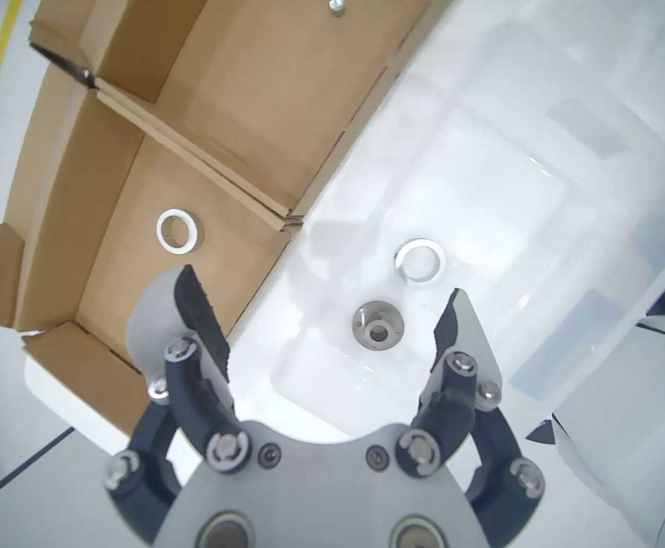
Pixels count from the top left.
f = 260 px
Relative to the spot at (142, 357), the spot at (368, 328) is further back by 187 millimeters.
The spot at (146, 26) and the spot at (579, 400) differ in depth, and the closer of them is the spot at (146, 26).
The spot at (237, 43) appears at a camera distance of 235 millimeters.
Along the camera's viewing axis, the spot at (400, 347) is 286 millimeters out.
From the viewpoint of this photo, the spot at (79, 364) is 292 millimeters away.
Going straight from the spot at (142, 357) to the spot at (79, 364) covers 354 millimeters.
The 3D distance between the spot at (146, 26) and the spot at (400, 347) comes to 397 millimeters.
